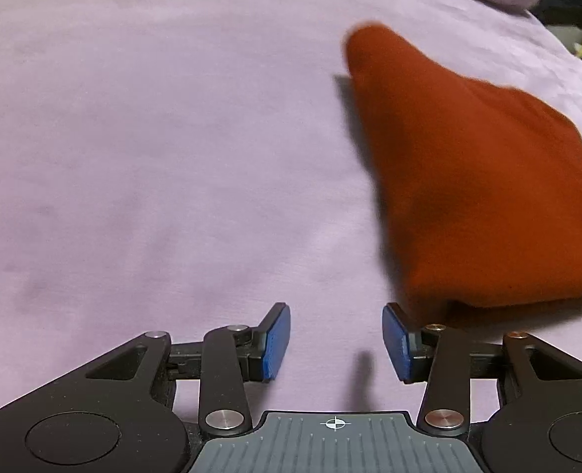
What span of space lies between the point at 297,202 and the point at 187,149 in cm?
8.7

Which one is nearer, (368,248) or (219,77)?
(368,248)

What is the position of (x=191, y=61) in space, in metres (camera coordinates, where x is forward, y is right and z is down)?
(0.310, -0.095, -0.160)

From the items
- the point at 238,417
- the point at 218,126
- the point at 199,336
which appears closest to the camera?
the point at 238,417

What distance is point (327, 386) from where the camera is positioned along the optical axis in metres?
0.16

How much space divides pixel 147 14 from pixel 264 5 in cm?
14.8

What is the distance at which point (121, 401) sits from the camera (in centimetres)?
6.5

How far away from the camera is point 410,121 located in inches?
8.40

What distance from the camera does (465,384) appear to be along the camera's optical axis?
0.07 metres

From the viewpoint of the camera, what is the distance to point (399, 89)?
22.8 cm

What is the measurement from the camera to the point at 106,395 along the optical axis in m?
0.07

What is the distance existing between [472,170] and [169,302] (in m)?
0.17

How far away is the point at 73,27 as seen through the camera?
33.7 cm

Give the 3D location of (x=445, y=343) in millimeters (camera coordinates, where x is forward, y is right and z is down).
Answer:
(89, 40, 29)

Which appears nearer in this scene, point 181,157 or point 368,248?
point 368,248

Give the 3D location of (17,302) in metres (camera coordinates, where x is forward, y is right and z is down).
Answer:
(0.167, -0.157, 0.039)

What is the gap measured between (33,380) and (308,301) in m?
0.15

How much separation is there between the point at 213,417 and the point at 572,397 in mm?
72

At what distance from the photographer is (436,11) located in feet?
1.62

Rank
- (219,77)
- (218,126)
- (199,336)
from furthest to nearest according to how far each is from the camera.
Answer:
(219,77) > (218,126) > (199,336)

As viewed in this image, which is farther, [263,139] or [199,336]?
[263,139]

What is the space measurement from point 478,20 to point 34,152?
0.68 meters

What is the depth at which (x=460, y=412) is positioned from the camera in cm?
6.1
